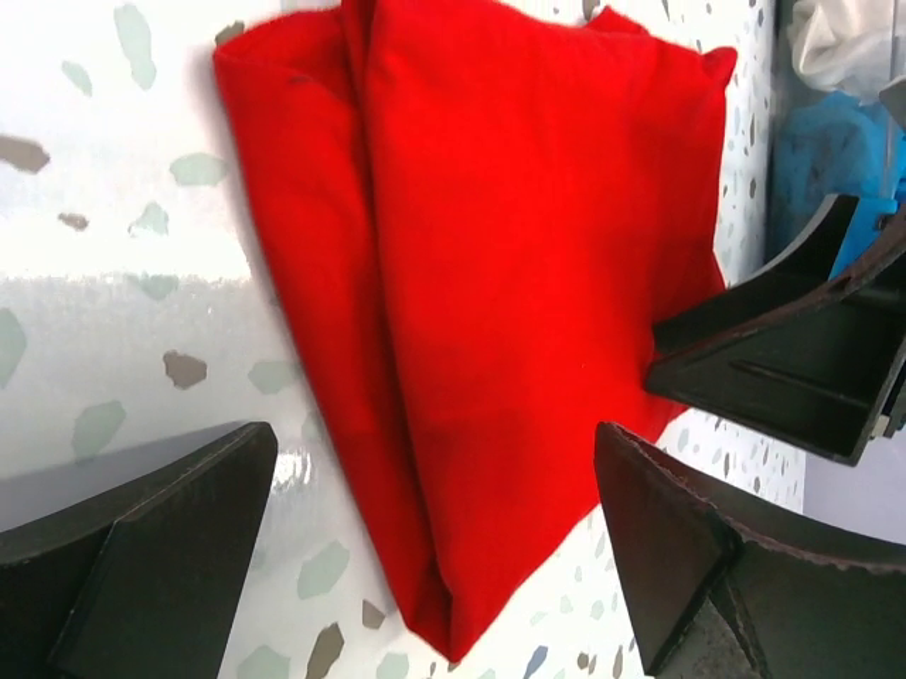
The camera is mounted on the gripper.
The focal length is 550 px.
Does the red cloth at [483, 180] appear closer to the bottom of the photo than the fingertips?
No
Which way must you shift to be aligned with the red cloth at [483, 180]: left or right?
Right
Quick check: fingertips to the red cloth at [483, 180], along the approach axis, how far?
7.7 centimetres
